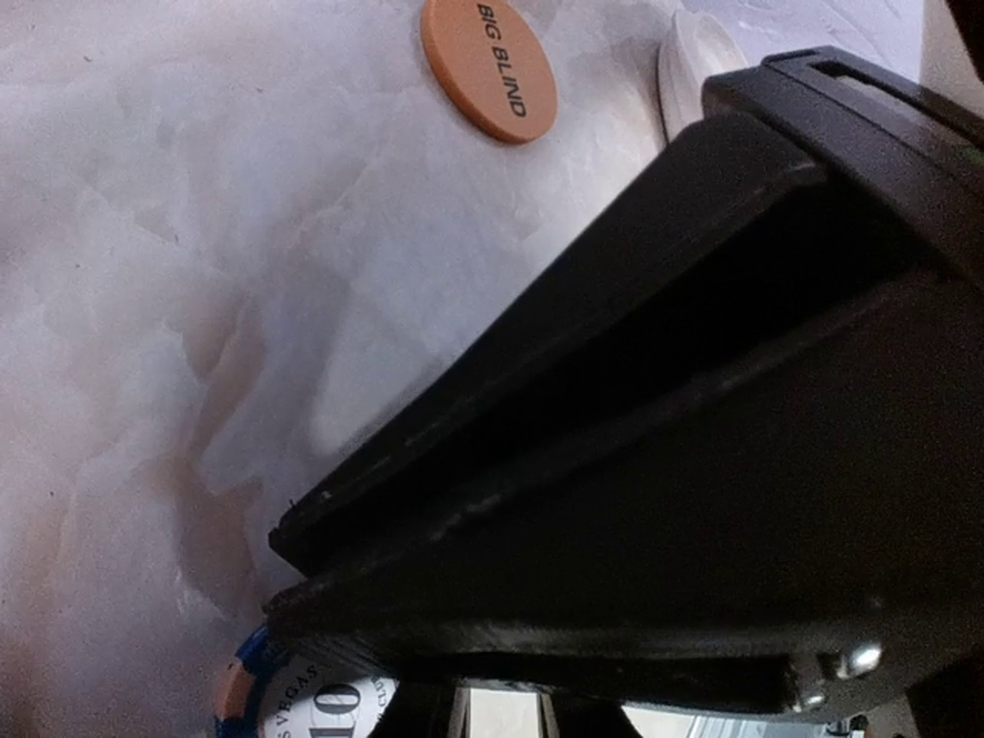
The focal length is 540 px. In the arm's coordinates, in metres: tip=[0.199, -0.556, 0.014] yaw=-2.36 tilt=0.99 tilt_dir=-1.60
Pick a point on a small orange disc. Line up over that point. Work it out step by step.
Small orange disc: at (486, 57)
Spot straight below the gripper: (463, 628)
Error right in the picture ≈ 0.004 m
Error up in the picture ≈ 0.132 m
Picture right, in the arm's axes = (cos(yaw), sin(yaw)) = (cos(-2.36), sin(-2.36)) = (-0.710, -0.704)
Picture up, in the arm's axes = (-sin(yaw), cos(yaw)) = (0.704, -0.710)
Move = error right · picture right + error up · picture up = 0.004 · (-0.710, -0.704) + 0.132 · (0.704, -0.710) = (0.090, -0.097) m
Goal = tip + move = (0.199, -0.556) + (0.090, -0.097) = (0.289, -0.653) m
Length of the move = √(0.090² + (-0.097)²) = 0.132 m
Already lined up (within 0.02 m)? 0.132 ≥ 0.02, so no
